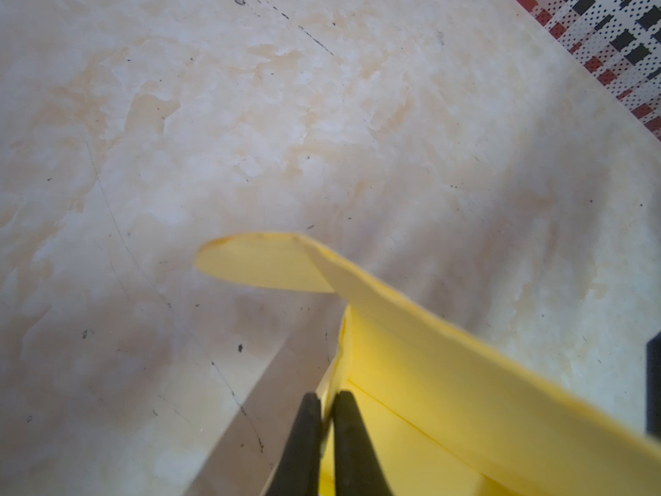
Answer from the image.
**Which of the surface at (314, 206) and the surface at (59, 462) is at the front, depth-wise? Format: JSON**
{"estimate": "surface at (59, 462)"}

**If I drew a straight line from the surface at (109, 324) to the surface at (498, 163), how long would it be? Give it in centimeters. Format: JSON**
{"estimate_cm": 36.2}

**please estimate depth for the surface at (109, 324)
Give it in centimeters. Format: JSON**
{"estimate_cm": 17.1}

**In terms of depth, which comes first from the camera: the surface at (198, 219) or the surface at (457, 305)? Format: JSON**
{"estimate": "surface at (198, 219)"}

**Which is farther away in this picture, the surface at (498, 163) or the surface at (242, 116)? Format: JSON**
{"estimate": "surface at (498, 163)"}

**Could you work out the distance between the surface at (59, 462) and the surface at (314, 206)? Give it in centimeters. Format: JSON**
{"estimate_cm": 19.8}

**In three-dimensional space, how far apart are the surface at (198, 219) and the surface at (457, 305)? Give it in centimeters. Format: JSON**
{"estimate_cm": 21.0}

